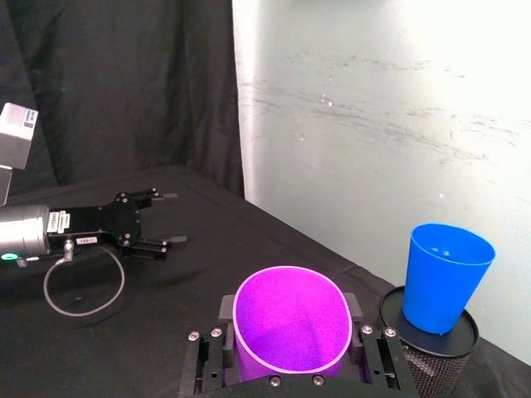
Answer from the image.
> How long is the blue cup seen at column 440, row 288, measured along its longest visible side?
about 9.5 cm
